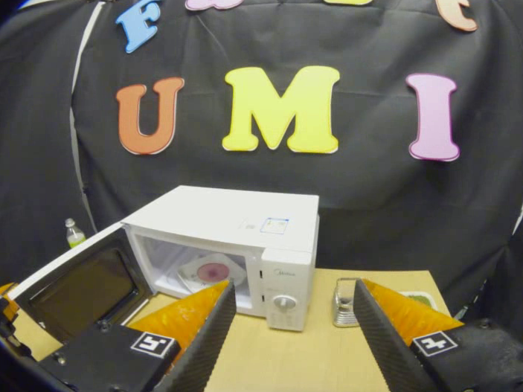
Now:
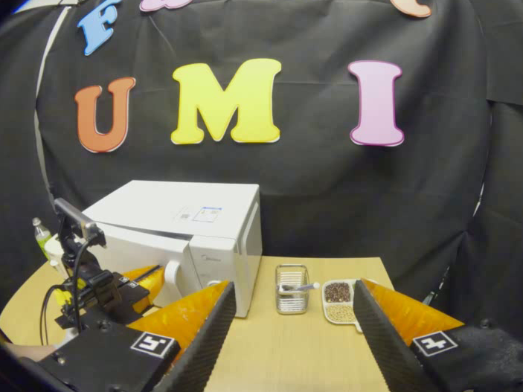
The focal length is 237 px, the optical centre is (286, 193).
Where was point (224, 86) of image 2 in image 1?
[280, 92]
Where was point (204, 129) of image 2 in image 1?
[258, 135]
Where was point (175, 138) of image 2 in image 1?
[226, 144]
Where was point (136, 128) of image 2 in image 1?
[183, 131]
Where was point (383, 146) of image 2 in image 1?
[439, 160]
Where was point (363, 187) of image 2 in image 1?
[417, 201]
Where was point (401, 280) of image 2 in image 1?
[444, 293]
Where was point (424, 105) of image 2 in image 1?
[476, 120]
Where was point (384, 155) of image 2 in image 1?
[438, 170]
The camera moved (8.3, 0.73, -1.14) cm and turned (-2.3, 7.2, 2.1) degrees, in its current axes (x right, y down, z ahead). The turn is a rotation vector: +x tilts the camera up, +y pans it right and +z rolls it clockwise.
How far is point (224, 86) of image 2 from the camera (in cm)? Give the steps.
Match in image 1: (280, 92)
Lens distortion: too large to triangulate
Depth ≈ 64.8 cm
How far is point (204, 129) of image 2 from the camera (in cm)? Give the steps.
Match in image 1: (258, 135)
Lens distortion: too large to triangulate
Depth ≈ 69.6 cm
